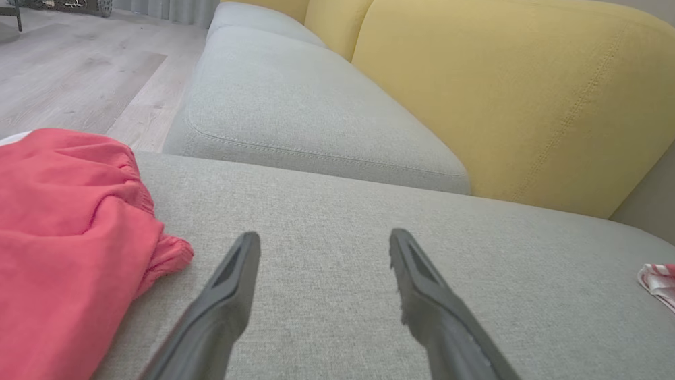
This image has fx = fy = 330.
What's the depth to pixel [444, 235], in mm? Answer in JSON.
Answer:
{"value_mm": 314}
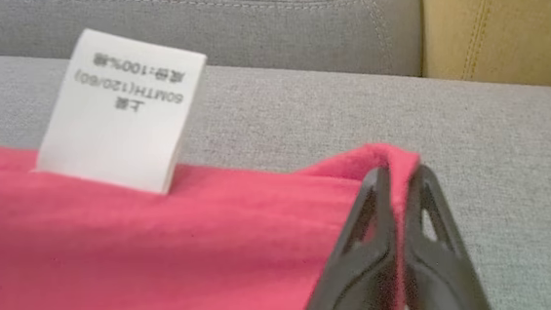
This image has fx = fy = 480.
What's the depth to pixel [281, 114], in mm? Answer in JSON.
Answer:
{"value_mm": 242}
